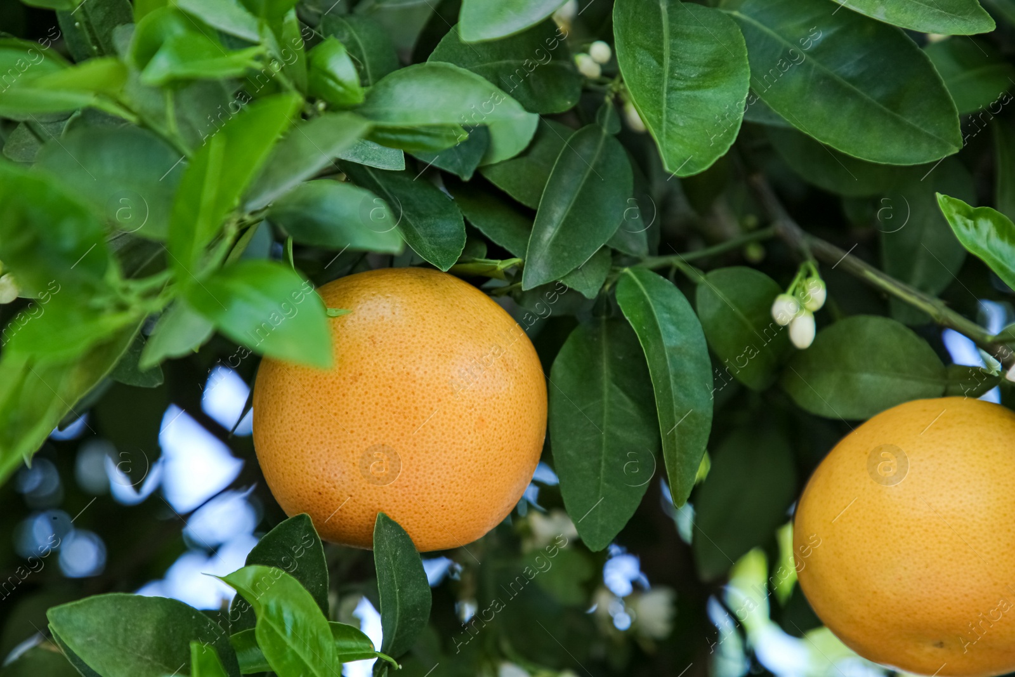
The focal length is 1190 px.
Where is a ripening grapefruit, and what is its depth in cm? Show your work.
Pixel: (404, 412)
Edge pixels: (270, 487), (530, 343)
Span in pixels = sqrt((530 - 270)**2 + (487 - 343)**2) = 297 px
Real span ~ 11.0 cm
Depth = focal length * real span / span in pixels = 1190 * 11.0 / 297 = 44.1 cm
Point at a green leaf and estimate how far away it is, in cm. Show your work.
Pixel: (672, 370)
Edge pixels: (648, 270), (686, 499)
Span in pixels = sqrt((686 - 648)**2 + (499 - 270)**2) = 232 px
Real span ~ 9.4 cm
Depth = focal length * real span / span in pixels = 1190 * 9.4 / 232 = 48.2 cm
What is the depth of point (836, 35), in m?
0.49
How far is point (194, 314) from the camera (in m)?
0.34
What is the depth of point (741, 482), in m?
0.63
